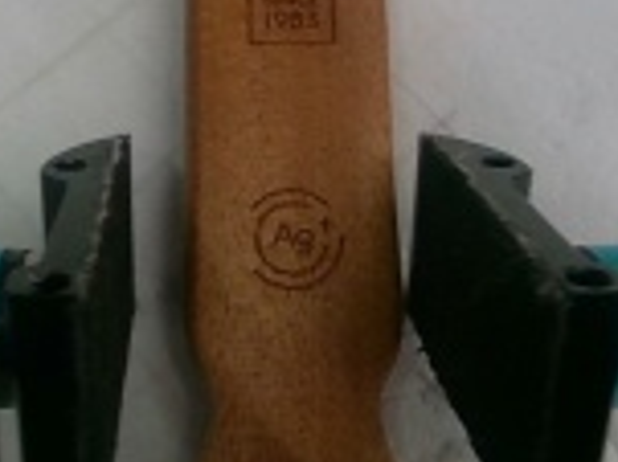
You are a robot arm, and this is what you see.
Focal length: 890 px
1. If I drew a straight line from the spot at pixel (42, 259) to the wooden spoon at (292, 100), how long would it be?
around 0.043 metres
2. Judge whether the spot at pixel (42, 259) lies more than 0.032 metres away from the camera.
yes
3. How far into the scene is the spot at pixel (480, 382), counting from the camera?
around 0.082 metres
